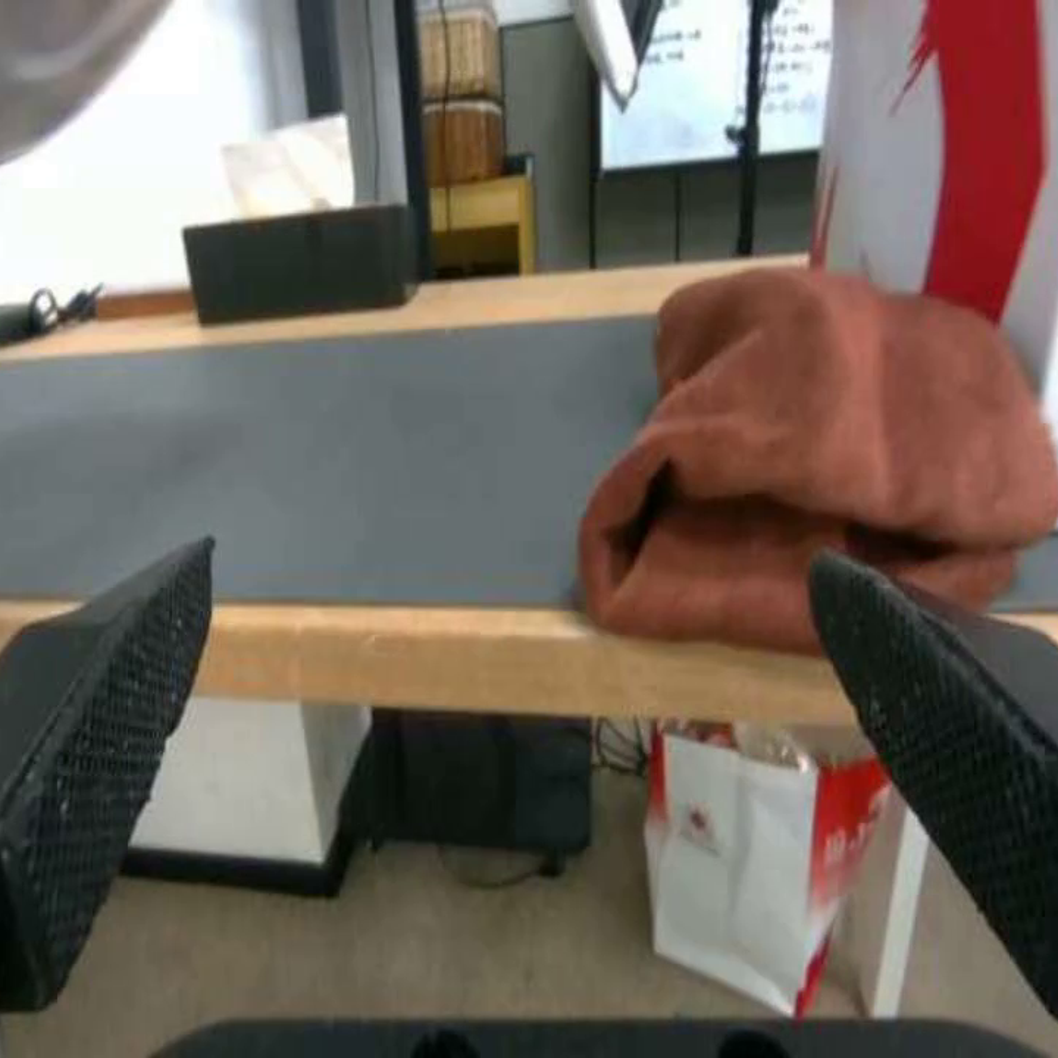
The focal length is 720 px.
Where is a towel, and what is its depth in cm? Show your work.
Location: (828, 443)
Endpoints: (808, 654), (846, 277)
Size in the image = √((846 - 808)² + (654 - 277)²) = 379 px
True size ≈ 10.7 cm
Depth = focal length · true size / size in the image = 720 · 10.7 / 379 = 20.3 cm
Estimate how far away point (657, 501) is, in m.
0.211
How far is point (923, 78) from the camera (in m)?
0.275
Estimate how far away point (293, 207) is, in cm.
74.7
